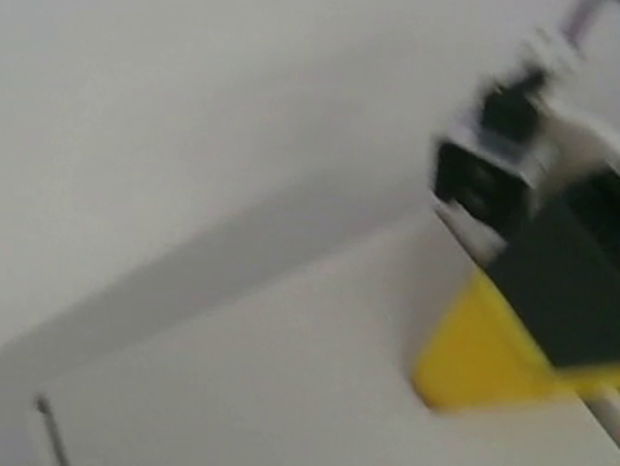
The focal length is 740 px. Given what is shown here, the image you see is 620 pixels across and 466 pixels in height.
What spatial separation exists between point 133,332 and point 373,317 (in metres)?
0.120

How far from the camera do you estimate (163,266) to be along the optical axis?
0.338 m

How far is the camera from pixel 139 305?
320mm

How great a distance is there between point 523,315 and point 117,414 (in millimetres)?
121

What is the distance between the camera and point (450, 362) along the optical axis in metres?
0.218

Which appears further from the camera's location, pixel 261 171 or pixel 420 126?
pixel 420 126

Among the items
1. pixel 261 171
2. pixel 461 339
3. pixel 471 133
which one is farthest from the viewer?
pixel 261 171

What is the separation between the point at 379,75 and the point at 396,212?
11.8 centimetres

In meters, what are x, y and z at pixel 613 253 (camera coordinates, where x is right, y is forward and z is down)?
(0.084, 0.211, 0.006)

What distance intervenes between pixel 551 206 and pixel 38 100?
267mm

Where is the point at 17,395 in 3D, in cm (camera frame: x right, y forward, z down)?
(-11.4, 27.6, 6.4)

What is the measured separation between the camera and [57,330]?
0.299m

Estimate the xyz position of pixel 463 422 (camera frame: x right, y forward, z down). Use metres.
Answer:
(0.045, 0.222, 0.056)

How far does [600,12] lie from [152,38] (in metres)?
0.418

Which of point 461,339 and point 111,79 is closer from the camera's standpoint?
point 461,339

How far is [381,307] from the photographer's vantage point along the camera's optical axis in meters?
0.244

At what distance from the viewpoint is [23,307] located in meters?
0.299

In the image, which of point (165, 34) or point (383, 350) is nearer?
point (383, 350)

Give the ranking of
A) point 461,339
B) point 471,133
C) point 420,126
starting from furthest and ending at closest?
point 420,126
point 471,133
point 461,339

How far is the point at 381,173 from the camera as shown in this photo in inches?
16.96

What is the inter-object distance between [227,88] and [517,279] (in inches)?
10.18

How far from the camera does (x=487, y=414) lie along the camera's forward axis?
22.3cm

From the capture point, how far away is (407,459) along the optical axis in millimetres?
215
